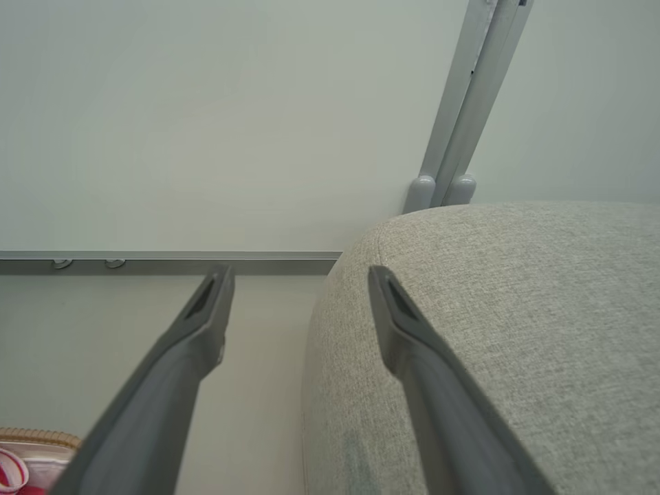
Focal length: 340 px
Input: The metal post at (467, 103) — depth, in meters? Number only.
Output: 0.480
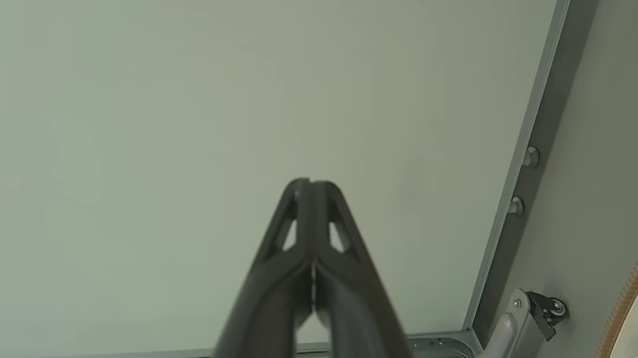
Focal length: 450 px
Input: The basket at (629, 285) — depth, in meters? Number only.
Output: 0.432
